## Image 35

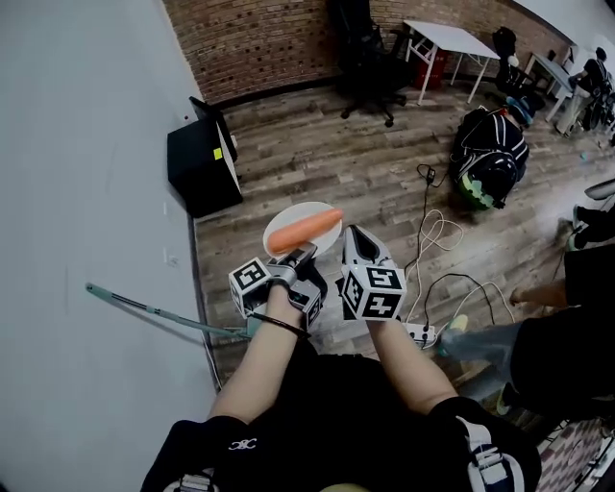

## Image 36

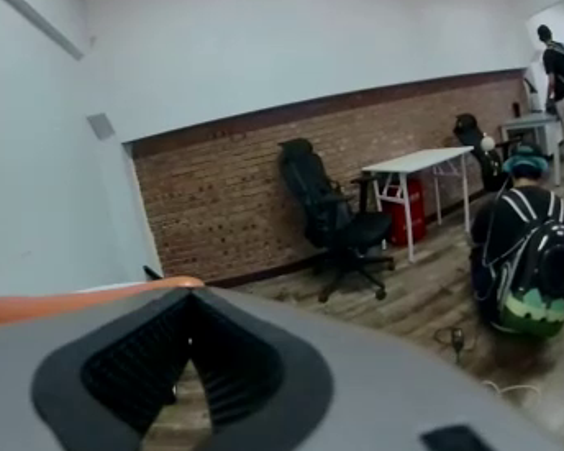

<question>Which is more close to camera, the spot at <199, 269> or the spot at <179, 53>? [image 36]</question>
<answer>The spot at <179, 53></answer>
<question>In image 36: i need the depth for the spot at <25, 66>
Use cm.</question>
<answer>Roughly 58 cm</answer>
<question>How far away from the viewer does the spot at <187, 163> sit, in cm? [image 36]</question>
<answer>Roughly 185 cm</answer>
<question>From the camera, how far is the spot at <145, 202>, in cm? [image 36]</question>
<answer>Roughly 183 cm</answer>
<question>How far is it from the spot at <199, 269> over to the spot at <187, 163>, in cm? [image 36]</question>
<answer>Roughly 93 cm</answer>
